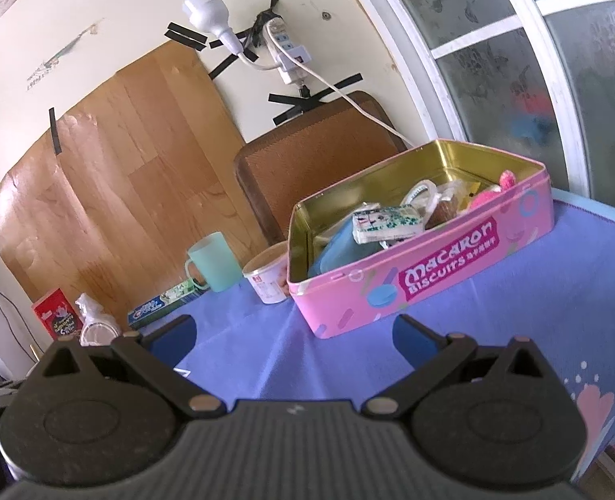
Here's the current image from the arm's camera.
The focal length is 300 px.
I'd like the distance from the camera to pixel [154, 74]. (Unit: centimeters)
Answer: Around 50.8 centimeters.
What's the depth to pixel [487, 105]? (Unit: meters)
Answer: Around 0.480 meters.
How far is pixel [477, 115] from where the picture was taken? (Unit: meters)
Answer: Around 0.528 meters.
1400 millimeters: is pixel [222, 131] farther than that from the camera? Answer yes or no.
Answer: No.
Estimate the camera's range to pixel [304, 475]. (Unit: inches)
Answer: Around 1.5 inches.
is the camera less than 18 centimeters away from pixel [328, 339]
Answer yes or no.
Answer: No.
